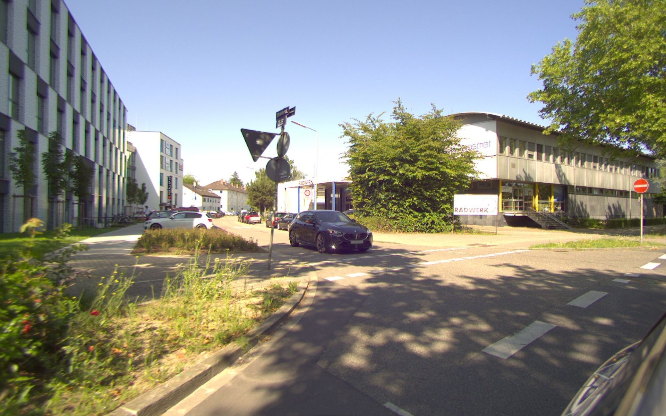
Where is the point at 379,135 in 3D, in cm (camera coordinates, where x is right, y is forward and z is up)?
(375, 2534, 483)

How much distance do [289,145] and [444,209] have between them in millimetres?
16412

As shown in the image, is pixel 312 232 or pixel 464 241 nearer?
pixel 312 232

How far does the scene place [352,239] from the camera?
11.0 metres

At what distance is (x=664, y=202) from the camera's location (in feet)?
186

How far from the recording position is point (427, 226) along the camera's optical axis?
21.9 meters

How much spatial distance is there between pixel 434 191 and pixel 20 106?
86.7ft

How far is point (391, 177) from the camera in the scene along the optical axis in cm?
2155

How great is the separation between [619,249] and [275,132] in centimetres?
1381

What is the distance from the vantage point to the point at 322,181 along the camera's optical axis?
4030cm

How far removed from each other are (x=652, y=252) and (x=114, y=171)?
5892 cm

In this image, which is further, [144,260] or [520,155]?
[520,155]

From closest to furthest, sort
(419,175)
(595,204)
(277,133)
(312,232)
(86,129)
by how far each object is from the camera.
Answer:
(277,133)
(312,232)
(419,175)
(86,129)
(595,204)

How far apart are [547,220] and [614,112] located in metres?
12.1

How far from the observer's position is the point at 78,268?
24.6 ft

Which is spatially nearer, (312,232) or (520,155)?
(312,232)

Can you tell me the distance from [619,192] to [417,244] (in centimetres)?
4279

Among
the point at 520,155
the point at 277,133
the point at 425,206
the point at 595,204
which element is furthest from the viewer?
the point at 595,204

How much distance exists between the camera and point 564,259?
10.3 m

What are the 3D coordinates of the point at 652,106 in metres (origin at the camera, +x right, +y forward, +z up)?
(16.16, 17.19, 4.70)

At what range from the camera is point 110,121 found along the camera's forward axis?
47164 millimetres

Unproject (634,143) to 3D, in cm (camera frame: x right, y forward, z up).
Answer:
(1634, 1835, 311)

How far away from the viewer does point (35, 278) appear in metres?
6.34
